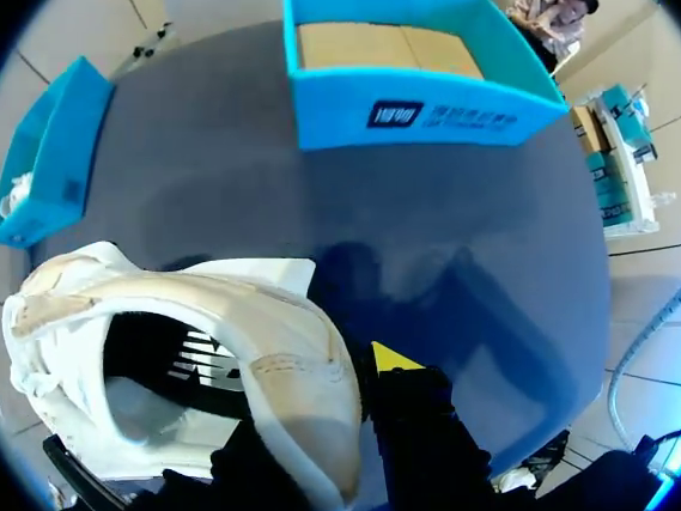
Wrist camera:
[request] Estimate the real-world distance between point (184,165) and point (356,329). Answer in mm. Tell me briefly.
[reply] roughly 315 mm
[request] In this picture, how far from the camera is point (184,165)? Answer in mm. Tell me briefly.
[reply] 284 mm, roughly.
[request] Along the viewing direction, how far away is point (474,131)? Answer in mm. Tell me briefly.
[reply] Roughly 281 mm from the viewpoint.
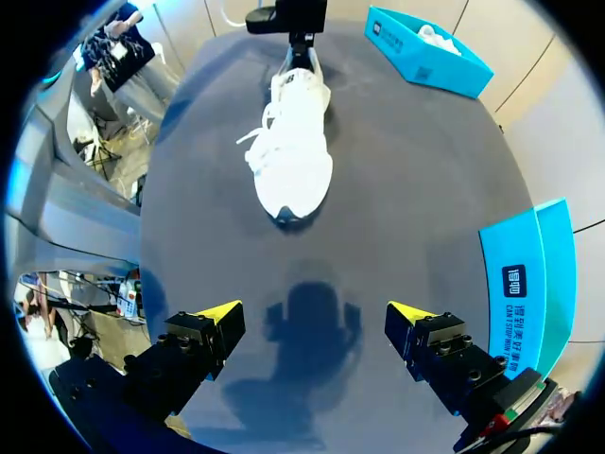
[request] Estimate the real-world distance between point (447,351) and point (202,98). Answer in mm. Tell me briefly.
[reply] roughly 578 mm
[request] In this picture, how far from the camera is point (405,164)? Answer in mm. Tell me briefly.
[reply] 310 mm, roughly.
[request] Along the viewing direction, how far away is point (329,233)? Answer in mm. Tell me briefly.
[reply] Roughly 281 mm from the viewpoint.
